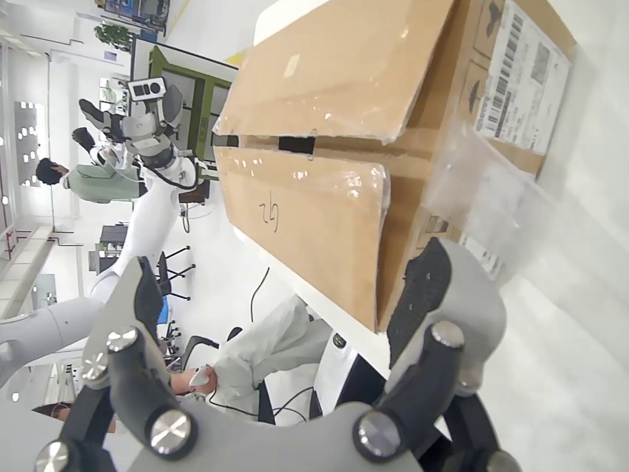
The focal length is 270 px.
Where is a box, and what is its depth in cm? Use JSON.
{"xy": [445, 38], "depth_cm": 13.4}
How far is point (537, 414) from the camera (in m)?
0.230
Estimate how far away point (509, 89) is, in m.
0.162
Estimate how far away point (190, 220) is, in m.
3.885
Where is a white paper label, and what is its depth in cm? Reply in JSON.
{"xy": [529, 71], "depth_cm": 16.6}
